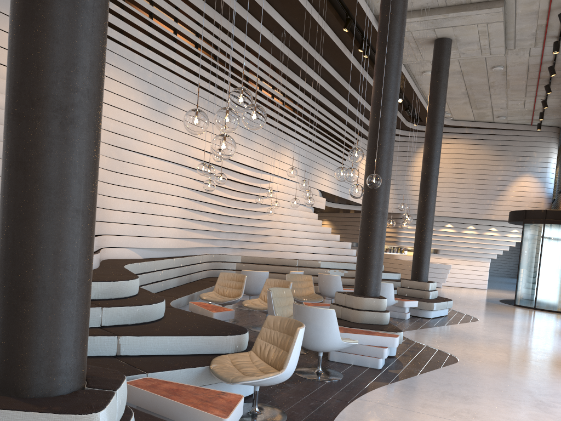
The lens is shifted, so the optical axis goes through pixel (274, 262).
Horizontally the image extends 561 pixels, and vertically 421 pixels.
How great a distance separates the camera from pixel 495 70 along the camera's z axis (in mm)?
12254

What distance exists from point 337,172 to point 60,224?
401 centimetres

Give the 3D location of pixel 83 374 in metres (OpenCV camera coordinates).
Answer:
(-0.84, 0.49, 2.13)

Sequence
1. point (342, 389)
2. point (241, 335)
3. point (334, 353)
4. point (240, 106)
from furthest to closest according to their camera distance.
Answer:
point (334, 353) → point (342, 389) → point (241, 335) → point (240, 106)

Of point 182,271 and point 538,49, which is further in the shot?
point 538,49

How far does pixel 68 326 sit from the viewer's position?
2007 millimetres

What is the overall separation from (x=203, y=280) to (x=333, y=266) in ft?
11.8

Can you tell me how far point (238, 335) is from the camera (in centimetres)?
428

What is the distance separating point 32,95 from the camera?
1.87 meters

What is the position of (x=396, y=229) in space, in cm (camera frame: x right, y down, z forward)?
(480, -132, 1908)

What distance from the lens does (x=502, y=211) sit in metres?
17.6

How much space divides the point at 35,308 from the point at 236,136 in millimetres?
8251

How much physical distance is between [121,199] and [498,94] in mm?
12056

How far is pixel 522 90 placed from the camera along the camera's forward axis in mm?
13711

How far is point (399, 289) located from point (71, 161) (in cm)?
962

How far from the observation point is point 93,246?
213cm

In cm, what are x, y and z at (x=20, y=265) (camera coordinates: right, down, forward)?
(-101, 1, 191)

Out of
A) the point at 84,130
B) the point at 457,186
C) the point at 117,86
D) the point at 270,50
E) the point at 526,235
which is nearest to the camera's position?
the point at 84,130

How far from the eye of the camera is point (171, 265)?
27.3 feet

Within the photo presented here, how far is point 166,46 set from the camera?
25.5 ft

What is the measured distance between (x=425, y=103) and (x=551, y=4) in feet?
21.8

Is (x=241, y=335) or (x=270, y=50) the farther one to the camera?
(x=270, y=50)

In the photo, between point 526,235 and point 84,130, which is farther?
point 526,235
